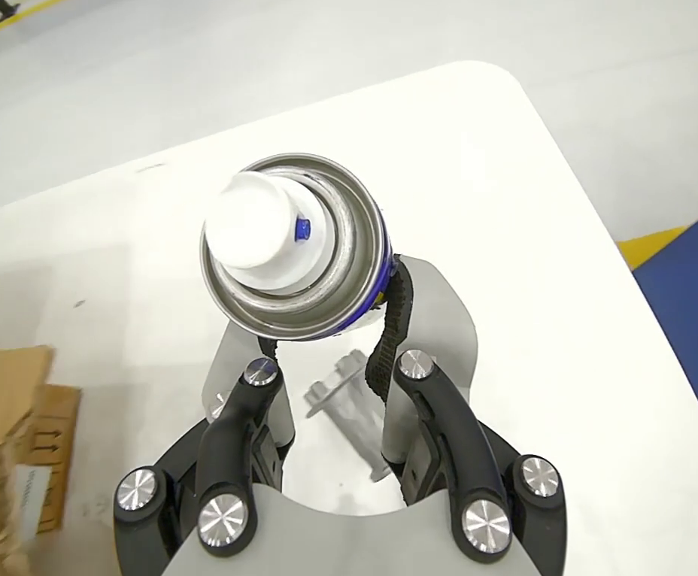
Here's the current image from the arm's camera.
<question>What distance separates the spray can at [294, 244] from the camera? A rough figure will do. Answer in a sentence.</question>
<answer>I'd say 8 cm.</answer>
<question>Distance of point [122, 140] from the lens? A rough figure will do. Tell me briefly.</question>
<answer>143 cm.</answer>
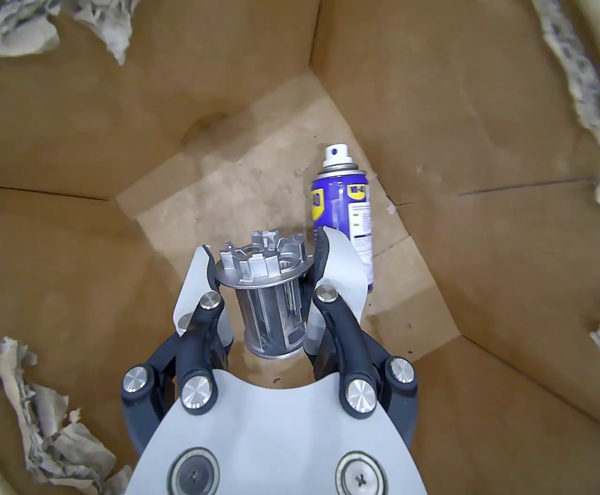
<question>What distance separates point [302, 383] from the camera? A rough figure will do. Answer in a sentence.</question>
<answer>I'd say 22 cm.</answer>
<question>Distance of the blue spray can at [347, 206] from the lens? A rough figure will do. Tell me briefly.</question>
<answer>16 cm.</answer>
